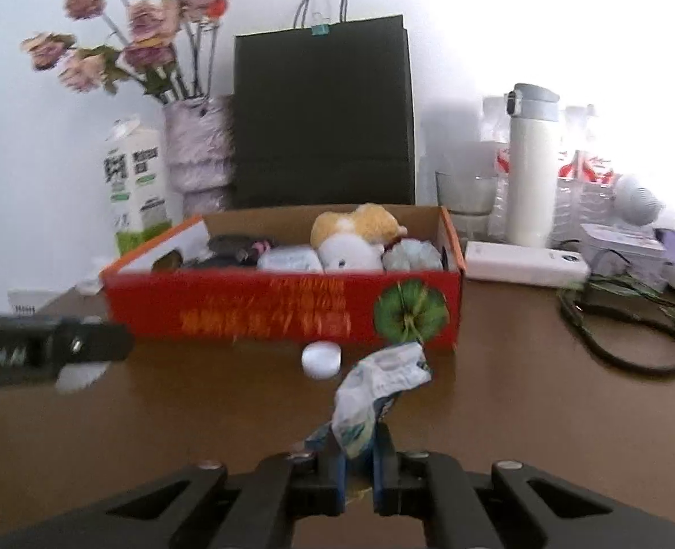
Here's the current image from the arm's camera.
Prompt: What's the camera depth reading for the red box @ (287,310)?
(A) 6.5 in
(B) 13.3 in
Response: B

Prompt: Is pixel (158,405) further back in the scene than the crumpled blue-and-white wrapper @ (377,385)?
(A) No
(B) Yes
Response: B

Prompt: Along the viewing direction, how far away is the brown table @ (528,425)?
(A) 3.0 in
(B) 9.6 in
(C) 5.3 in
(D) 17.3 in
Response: B

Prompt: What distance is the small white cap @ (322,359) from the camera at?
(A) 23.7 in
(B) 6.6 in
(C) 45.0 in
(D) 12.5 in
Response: D

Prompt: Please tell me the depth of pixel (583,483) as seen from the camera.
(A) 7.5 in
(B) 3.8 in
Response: A

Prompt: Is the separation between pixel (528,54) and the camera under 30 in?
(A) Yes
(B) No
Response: A

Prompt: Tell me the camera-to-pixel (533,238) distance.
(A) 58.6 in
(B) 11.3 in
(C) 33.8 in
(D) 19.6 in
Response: D

